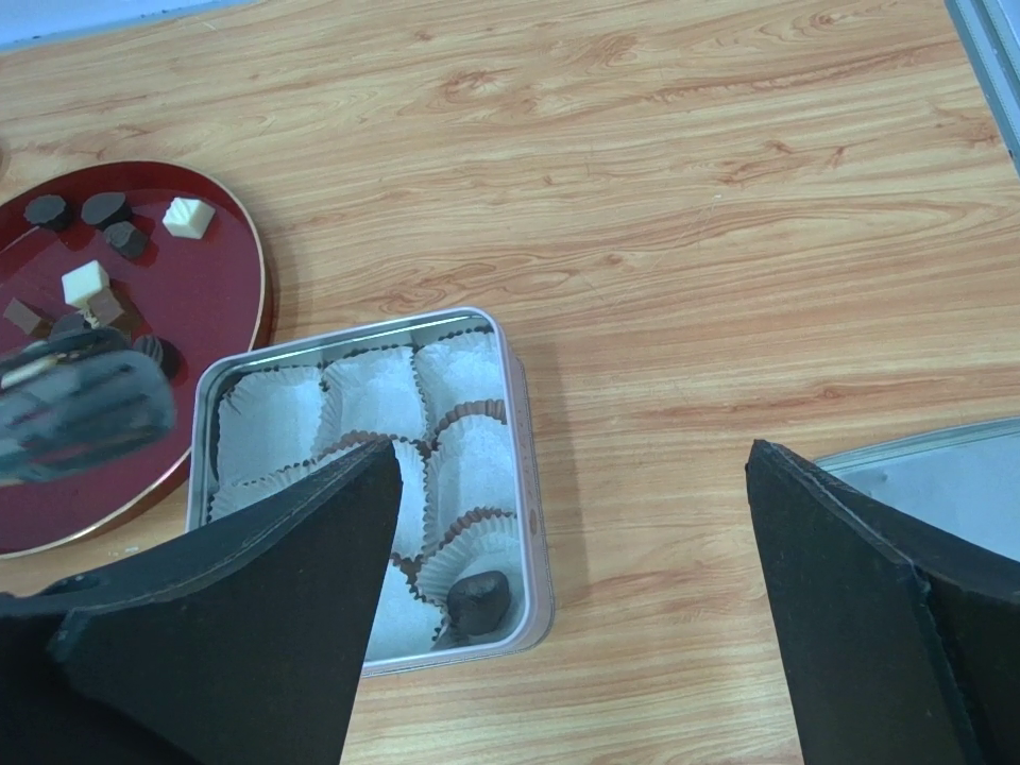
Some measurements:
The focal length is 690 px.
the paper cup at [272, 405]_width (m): 0.060
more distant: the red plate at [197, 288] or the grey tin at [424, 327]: red plate
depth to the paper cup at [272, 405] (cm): 41.3
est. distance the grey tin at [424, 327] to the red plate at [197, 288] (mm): 207
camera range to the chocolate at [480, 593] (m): 0.355
